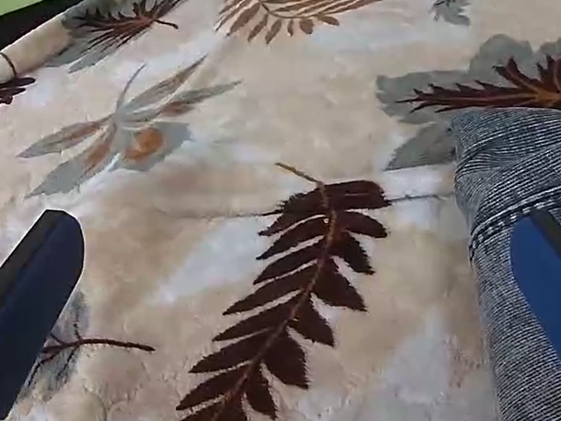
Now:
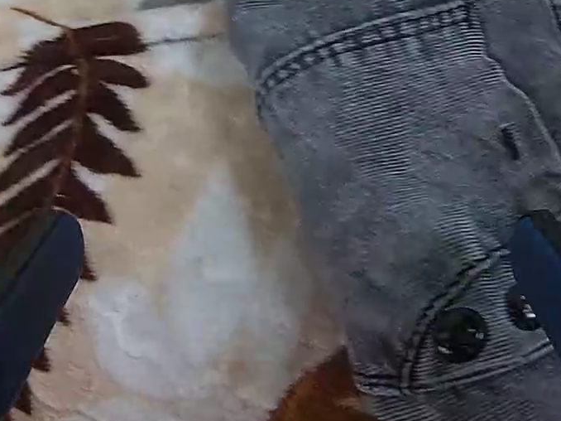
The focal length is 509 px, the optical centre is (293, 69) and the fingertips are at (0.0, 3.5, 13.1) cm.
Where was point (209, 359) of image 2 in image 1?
out of view
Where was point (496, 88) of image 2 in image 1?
out of view
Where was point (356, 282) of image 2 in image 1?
[514, 412]
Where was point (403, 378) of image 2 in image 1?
out of view
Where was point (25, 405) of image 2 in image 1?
out of view
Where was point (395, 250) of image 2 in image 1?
[551, 387]
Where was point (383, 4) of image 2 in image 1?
out of view
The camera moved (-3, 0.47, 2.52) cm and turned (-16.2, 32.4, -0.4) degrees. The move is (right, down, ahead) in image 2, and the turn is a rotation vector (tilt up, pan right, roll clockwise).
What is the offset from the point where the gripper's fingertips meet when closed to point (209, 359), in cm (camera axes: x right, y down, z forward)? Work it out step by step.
Match in image 1: out of view, so can't triangulate
Depth by eye ≈ 13.8 cm
Right of the camera ≈ -2.6 cm
Down from the camera ≈ 9.0 cm
From the fingertips = (right, down, depth) - fingertips = (-2.6, 9.0, 13.8) - (0.0, 3.5, 13.1) = (-2.6, 5.5, 0.7) cm
If I closed now, would that point be between the fingertips? no
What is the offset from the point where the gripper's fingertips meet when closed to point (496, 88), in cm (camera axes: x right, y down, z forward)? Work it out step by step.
Match in image 1: out of view, so can't triangulate
Depth by eye ≈ 16.5 cm
Right of the camera ≈ 6.9 cm
Down from the camera ≈ 0.7 cm
From the fingertips = (right, down, depth) - fingertips = (6.9, 0.7, 16.5) - (0.0, 3.5, 13.1) = (6.9, -2.8, 3.4) cm
If I closed now, would that point be between the fingertips? no
